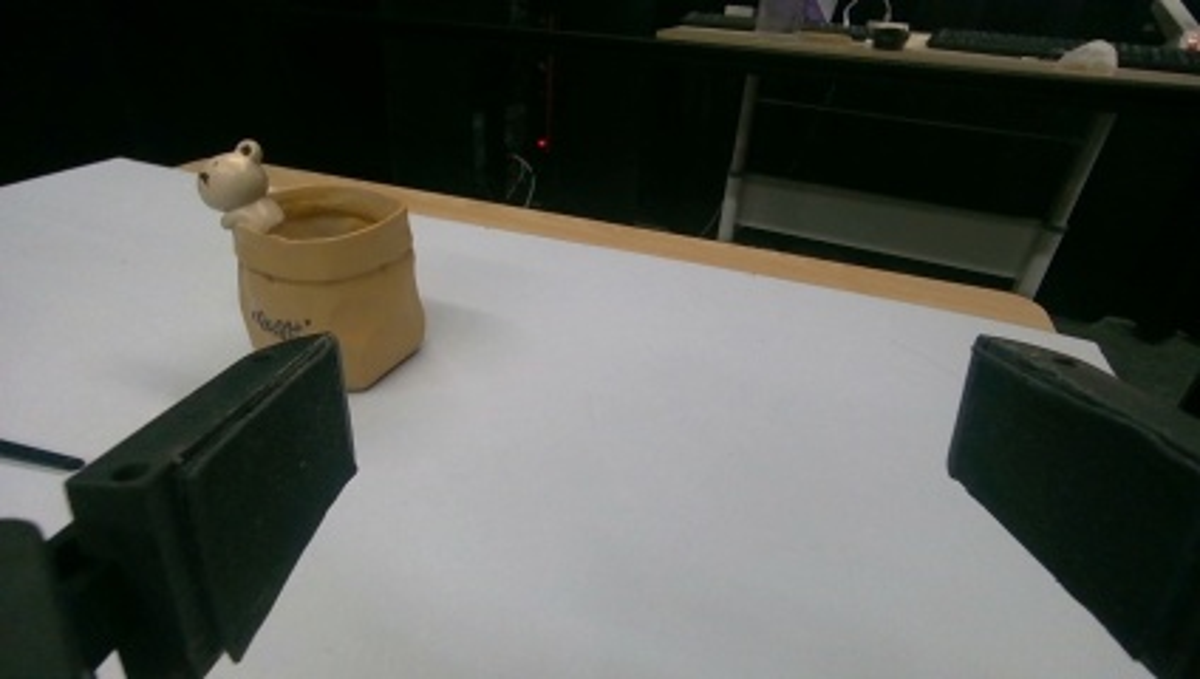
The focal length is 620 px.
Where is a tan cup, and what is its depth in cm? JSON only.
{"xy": [326, 273], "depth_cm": 25.3}
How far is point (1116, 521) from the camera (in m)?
0.07
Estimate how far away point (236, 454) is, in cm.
6.3
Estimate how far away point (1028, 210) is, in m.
1.41
